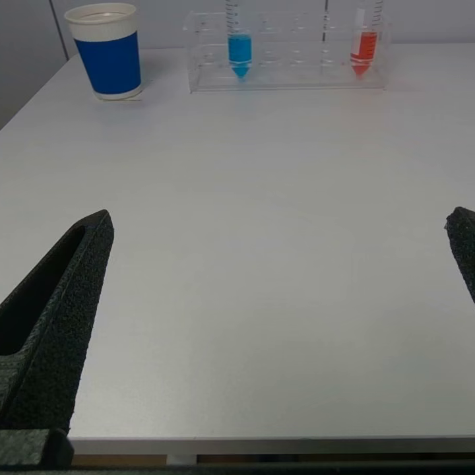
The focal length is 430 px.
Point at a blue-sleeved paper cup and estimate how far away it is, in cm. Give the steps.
Location: (101, 22)
Opposite edges: (80, 54), (137, 49)
Apparent span = √((137 − 80)² + (54 − 49)²) = 57 px
Physical span ≈ 6.3 cm
Depth = focal length × physical span ÷ apparent span = 430 × 6.3 ÷ 57 = 47.5 cm
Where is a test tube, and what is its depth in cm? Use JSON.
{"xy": [239, 41], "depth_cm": 50.6}
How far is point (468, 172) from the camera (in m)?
0.375
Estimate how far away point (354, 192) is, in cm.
35.5
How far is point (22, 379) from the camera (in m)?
0.070
